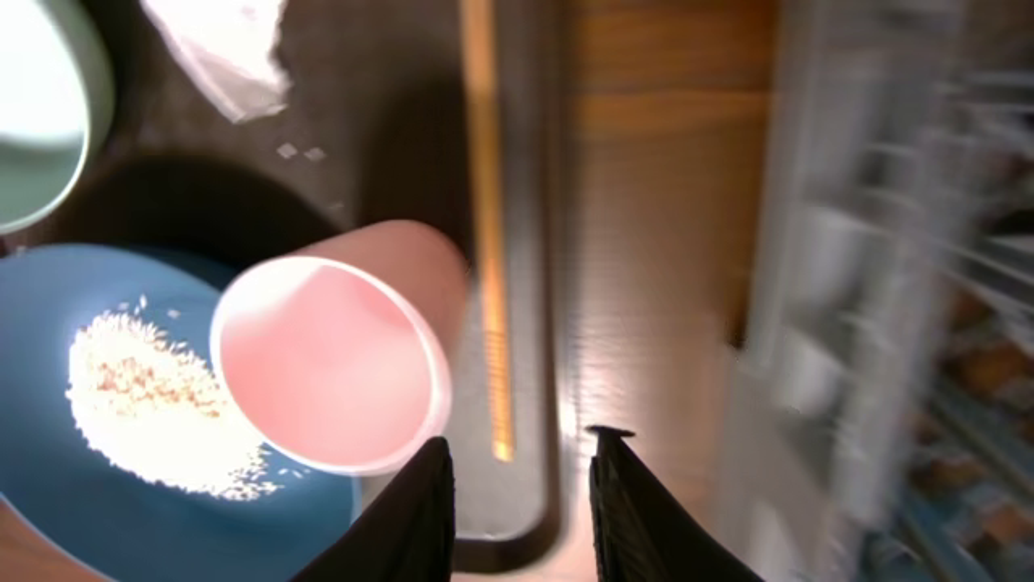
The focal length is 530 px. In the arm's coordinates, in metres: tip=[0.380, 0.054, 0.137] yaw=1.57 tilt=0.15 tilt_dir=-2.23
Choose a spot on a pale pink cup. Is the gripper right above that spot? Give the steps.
Pale pink cup: at (340, 316)
Spot straight below the gripper: (552, 262)
Gap right in the picture: about -0.088 m
Gap up in the picture: about -0.020 m
Picture right, in the arm's axes = (cos(yaw), sin(yaw)) = (cos(1.57), sin(1.57)) = (0.001, 1.000)
Picture up, in the arm's axes = (-sin(yaw), cos(yaw)) = (-1.000, 0.001)
Move = gap right * picture right + gap up * picture up = -0.088 * (0.001, 1.000) + (-0.020) * (-1.000, 0.001) = (0.020, -0.088) m
Goal = tip + move = (0.380, 0.054) + (0.020, -0.088) = (0.400, -0.034) m
Length of the move = sqrt(0.020^2 + (-0.088)^2) = 0.090 m
Lined up (within 0.02 m)? 0.090 >= 0.02, so no
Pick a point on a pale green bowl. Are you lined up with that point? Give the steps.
Pale green bowl: at (49, 128)
Spot straight below the gripper: (552, 262)
Gap right in the picture: about -0.226 m
Gap up in the picture: about 0.054 m
Picture right, in the arm's axes = (cos(yaw), sin(yaw)) = (cos(1.57), sin(1.57)) = (0.001, 1.000)
Picture up, in the arm's axes = (-sin(yaw), cos(yaw)) = (-1.000, 0.001)
Move = gap right * picture right + gap up * picture up = -0.226 * (0.001, 1.000) + 0.054 * (-1.000, 0.001) = (-0.054, -0.226) m
Goal = tip + move = (0.380, 0.054) + (-0.054, -0.226) = (0.326, -0.172) m
Length of the move = sqrt((-0.054)^2 + (-0.226)^2) = 0.232 m
Lined up (within 0.02 m)? 0.232 >= 0.02, so no
